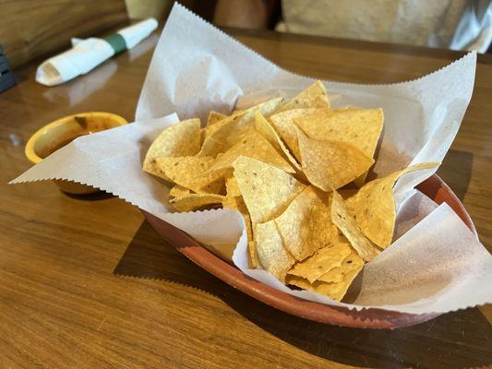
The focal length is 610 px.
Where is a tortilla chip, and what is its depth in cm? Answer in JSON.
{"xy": [379, 206], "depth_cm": 41.6}
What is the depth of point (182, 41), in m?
0.56
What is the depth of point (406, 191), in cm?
42.4
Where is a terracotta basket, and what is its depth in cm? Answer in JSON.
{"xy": [298, 303], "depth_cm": 36.7}
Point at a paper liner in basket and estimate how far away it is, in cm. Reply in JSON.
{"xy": [404, 141], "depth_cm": 47.8}
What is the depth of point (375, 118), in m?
0.47
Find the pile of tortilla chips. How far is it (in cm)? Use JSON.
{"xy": [290, 184], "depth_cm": 45.0}
